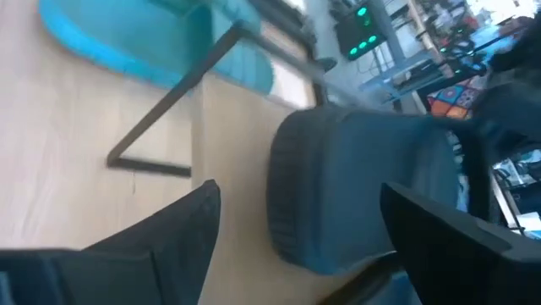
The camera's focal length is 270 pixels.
In this picture, how far from the camera is point column 369, row 57? I need it in cm. Digits only.

326.0

Give me the range from the camera to point column 184, row 157. I need it in cm. Digits only.

29.2

Would you say point column 130, row 96 lies more than 10 centimeters from where the camera is?

yes

If you measured straight from point column 184, row 157 to point column 144, row 24 with a ruler, what would you get? I need it in cm. Digits only.

13.9

What's the camera depth reading for point column 345, row 49? I need it in cm. Digits only.

318.6

